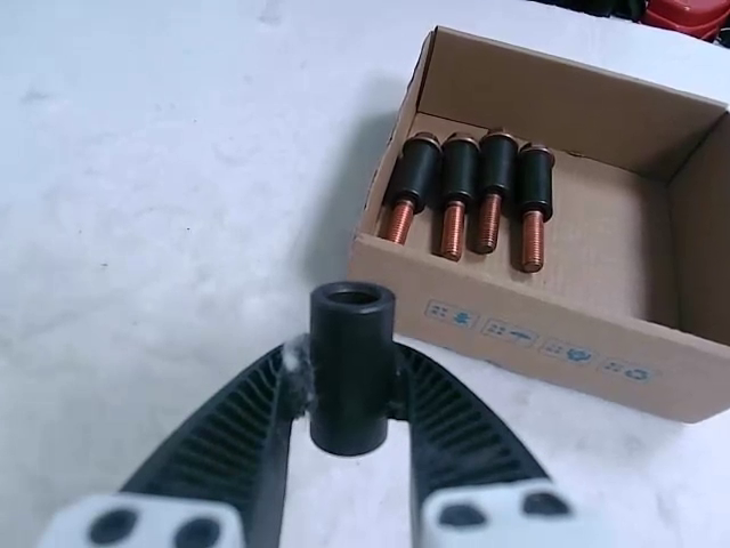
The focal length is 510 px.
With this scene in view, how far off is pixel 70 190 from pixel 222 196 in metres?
0.07

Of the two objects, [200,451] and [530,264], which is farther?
[530,264]

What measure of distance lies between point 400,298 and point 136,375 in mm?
100

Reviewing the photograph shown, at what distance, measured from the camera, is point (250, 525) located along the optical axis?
0.08 m

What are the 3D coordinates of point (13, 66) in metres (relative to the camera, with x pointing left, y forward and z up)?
(0.195, 0.275, 0.112)

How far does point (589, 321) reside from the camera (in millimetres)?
166

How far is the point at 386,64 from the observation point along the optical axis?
30.0 cm

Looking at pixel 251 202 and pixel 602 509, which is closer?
pixel 602 509

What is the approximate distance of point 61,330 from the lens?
0.20 m

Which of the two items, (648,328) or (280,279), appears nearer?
(648,328)

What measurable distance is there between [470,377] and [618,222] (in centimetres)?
11.2

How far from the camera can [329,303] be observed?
11.5cm

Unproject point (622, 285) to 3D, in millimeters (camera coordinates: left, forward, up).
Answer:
(-107, 226, -5)

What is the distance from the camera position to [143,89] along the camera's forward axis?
271 mm

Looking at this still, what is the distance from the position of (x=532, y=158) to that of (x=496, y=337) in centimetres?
10.0

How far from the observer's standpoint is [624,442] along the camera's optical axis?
0.625ft

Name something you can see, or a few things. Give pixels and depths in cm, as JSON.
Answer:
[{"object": "cardboard box", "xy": [537, 331], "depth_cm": 17.7}, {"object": "black sleeve", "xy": [350, 365], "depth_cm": 11.6}]

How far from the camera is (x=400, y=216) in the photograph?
0.734 feet
